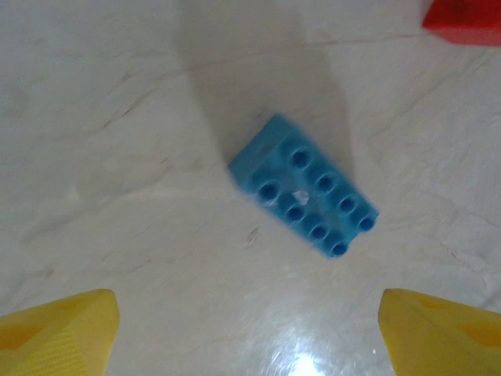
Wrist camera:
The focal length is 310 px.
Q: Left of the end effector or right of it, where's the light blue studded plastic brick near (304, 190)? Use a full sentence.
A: To grasp the light blue studded plastic brick near (304, 190), the jaws have to slide right.
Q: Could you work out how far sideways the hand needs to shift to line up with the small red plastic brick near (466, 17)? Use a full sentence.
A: The left/right gap between the gripper fingers and the small red plastic brick near (466, 17) measures 0.080 metres to the right.
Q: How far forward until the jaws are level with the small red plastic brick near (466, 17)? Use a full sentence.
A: Only counting the approach direction, the small red plastic brick near (466, 17) is forward of the fingertip plane by 0.060 metres.
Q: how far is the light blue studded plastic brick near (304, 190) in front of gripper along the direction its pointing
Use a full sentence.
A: Along the tool axis, the light blue studded plastic brick near (304, 190) sits beyond the tool tip by 0.038 metres.
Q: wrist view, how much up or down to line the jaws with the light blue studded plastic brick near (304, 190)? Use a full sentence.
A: In the gripper frame, the vertical correction needed to align with the light blue studded plastic brick near (304, 190) is 0.020 metres up.
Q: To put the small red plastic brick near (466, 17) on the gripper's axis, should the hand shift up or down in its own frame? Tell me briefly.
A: The gripper should go up.
